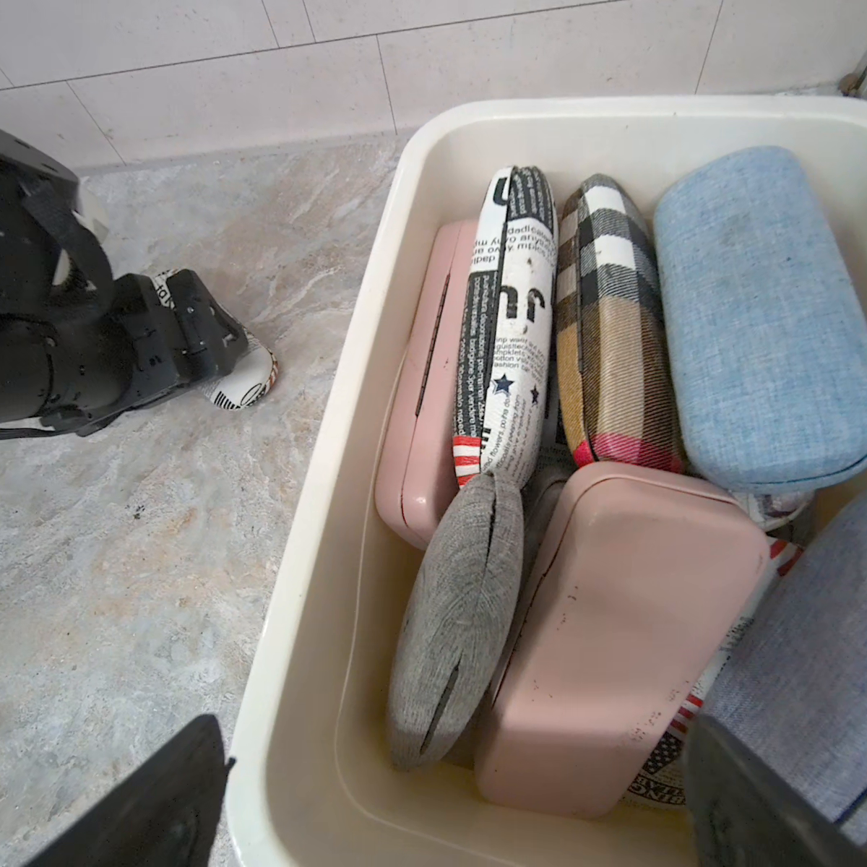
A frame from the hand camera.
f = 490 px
Q: If the camera wanted to lean toward the light blue case at pixel column 773, row 353, which way would it lean, left or right? Return JSON.
A: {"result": "right"}
Q: The plaid case at pixel column 609, row 320 should sit in the middle of the final image. Trimming is not allowed, only adding canvas: which side, right or left? Return JSON.
A: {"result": "right"}
